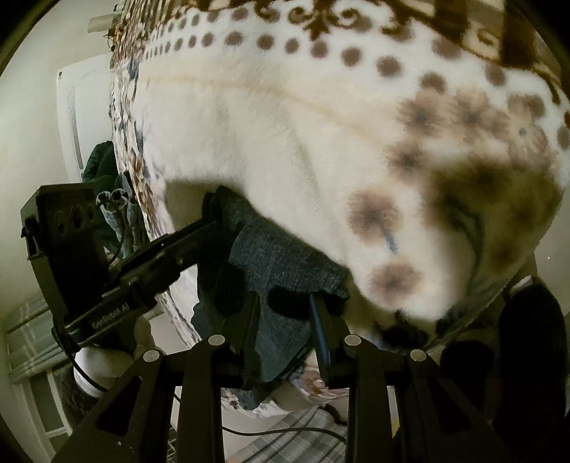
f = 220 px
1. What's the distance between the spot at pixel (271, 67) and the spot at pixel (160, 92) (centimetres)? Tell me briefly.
They're about 14.1 cm apart.
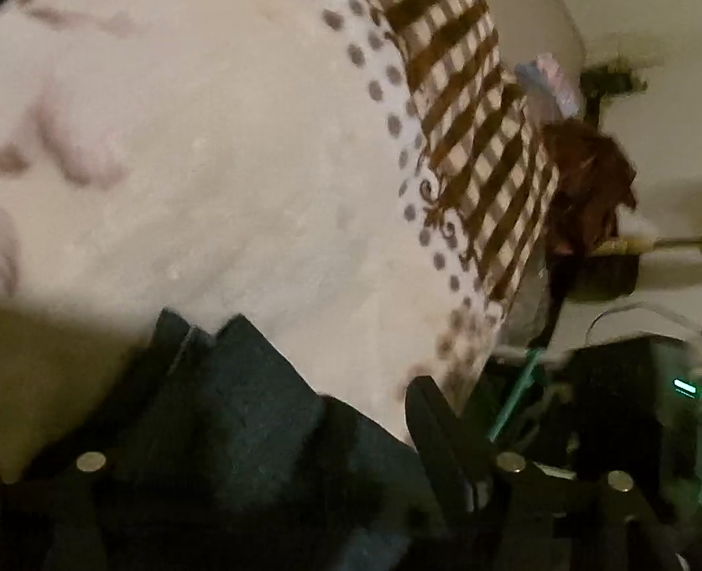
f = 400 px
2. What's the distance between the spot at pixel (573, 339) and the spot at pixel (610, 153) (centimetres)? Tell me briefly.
They're about 58.1 cm apart.
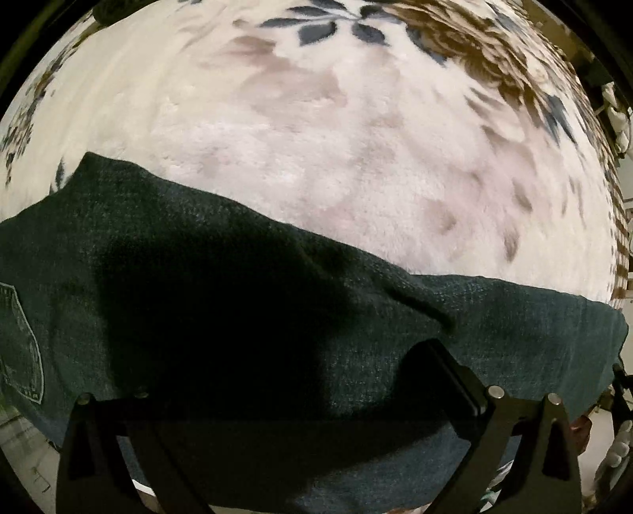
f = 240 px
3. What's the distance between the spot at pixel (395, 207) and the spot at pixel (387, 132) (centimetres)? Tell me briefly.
They're about 6.0 cm apart.
